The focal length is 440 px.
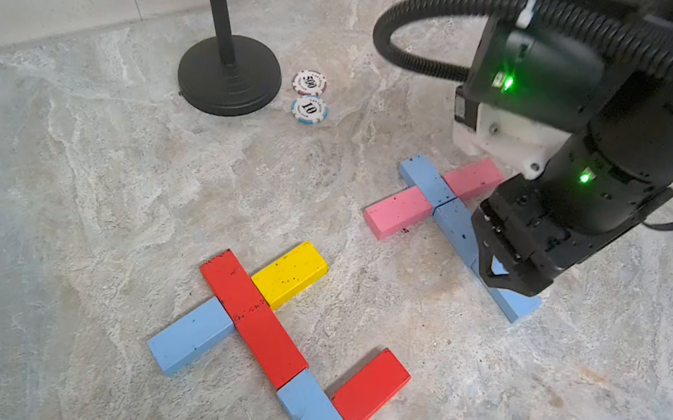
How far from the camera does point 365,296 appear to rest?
38.1 centimetres

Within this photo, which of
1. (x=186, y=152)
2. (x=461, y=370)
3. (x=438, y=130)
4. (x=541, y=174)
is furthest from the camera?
(x=438, y=130)

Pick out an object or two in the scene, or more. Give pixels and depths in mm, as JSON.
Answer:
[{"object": "blue end block", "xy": [313, 413], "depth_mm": 314}, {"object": "red side block", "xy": [372, 387], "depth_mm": 326}, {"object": "pale blue arm block", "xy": [193, 339], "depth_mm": 338}, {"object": "yellow block", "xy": [290, 274], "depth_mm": 374}, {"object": "microphone stand", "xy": [229, 86], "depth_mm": 490}]

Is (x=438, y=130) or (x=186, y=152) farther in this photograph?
(x=438, y=130)

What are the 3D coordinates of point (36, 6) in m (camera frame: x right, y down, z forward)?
(-0.351, -0.223, 0.540)

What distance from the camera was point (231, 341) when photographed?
13.90 inches

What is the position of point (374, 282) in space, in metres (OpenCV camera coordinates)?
(0.034, 0.062, 0.390)

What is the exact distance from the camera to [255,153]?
461 mm

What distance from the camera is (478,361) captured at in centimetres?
35.4

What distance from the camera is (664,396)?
1.134 feet

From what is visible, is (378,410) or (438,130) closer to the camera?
(378,410)

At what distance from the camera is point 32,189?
1.398ft

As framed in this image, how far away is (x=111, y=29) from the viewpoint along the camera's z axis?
0.557 metres

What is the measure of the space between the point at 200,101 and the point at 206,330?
24.5cm

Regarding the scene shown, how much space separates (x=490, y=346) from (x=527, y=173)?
0.152 meters

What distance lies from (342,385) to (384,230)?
5.39 inches

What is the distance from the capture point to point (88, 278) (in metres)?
0.379

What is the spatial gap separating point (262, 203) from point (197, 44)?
0.714ft
